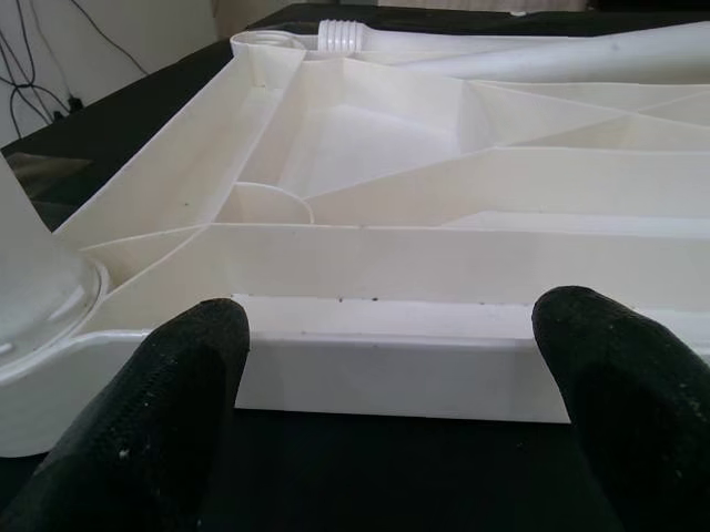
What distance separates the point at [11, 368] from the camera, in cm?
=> 10.3 centimeters
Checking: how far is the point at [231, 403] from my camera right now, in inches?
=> 3.3 inches
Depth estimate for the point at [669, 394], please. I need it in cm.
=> 6.2 centimeters
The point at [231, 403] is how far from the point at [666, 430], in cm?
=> 7.0 centimeters
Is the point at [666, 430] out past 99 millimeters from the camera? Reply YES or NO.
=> NO
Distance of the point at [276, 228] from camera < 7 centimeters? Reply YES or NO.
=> NO
